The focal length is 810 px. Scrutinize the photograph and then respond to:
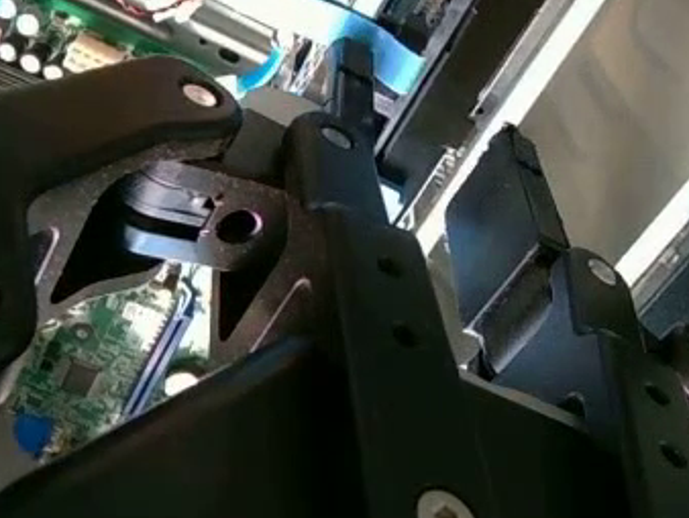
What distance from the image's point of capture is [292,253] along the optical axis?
0.333 feet

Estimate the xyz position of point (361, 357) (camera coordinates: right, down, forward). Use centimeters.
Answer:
(0.2, 0.9, 7.7)

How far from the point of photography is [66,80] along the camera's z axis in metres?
0.10

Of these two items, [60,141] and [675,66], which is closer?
[60,141]

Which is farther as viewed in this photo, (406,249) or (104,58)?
(104,58)

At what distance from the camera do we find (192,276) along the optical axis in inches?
14.82

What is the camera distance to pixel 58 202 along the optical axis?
0.288 ft

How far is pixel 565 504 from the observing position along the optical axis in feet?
0.27

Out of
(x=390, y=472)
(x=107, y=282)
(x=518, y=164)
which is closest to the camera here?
(x=390, y=472)

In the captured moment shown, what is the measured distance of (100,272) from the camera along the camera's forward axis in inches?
4.32

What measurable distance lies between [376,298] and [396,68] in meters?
0.09

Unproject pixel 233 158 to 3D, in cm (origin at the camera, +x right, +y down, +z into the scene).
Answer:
(-1.5, -1.4, 11.3)

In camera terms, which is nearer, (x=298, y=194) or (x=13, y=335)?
(x=13, y=335)

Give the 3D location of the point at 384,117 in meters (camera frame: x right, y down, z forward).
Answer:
(0.009, -0.032, 0.180)

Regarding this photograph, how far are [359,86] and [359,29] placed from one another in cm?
2.8

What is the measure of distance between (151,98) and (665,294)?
0.13 meters

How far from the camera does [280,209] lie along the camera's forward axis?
0.11m

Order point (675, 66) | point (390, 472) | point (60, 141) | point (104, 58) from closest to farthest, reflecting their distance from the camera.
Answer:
point (390, 472)
point (60, 141)
point (675, 66)
point (104, 58)

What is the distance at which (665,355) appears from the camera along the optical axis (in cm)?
11.8

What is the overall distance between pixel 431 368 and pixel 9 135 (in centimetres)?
5.1

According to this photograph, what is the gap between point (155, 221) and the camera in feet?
0.36

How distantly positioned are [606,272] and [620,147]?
5.37 inches
